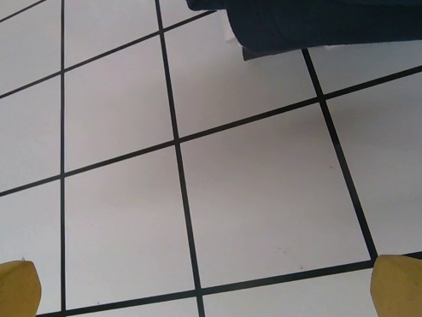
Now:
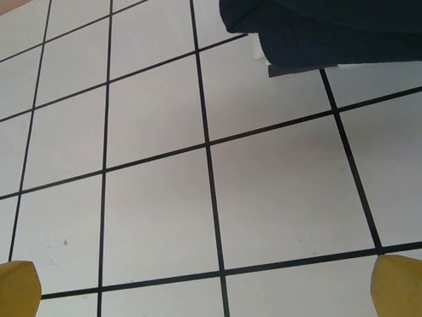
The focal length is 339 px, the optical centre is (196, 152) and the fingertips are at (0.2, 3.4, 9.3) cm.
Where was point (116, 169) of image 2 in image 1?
[76, 173]
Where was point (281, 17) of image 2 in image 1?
out of view
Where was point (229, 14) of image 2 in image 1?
out of view
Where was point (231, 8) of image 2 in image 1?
out of view
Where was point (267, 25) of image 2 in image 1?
out of view
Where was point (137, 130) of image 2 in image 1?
[97, 126]
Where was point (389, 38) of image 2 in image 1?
[388, 13]
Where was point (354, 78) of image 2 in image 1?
[342, 58]
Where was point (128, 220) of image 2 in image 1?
[91, 233]
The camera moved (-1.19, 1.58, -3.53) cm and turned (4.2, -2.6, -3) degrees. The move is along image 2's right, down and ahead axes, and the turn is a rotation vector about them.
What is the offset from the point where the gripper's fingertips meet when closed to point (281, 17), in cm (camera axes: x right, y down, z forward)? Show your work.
Match in image 1: out of view, so can't triangulate
Depth ≈ 19.8 cm
Right of the camera = (x − centre x) × depth ÷ focal length = (281 − 196) × 19.8 ÷ 339 = 5.0 cm
Down from the camera = (y − centre y) × depth ÷ focal length = (17 − 152) × 19.8 ÷ 339 = -7.9 cm
From the fingertips = (right, down, depth) − fingertips = (5.0, -7.9, 19.8) − (0.2, 3.4, 9.3) = (4.8, -11.3, 10.5) cm
Between the fingers? no
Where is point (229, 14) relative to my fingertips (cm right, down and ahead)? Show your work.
Match in image 1: out of view, so can't triangulate
Depth ≈ 21.5 cm
Right of the camera = (x − centre x) × depth ÷ focal length = (229 − 196) × 21.5 ÷ 339 = 2.1 cm
Down from the camera = (y − centre y) × depth ÷ focal length = (14 − 152) × 21.5 ÷ 339 = -8.8 cm
From the fingertips = (right, down, depth) − fingertips = (2.1, -8.8, 21.5) − (0.2, 3.4, 9.3) = (1.9, -12.2, 12.2) cm
Between the fingers? no
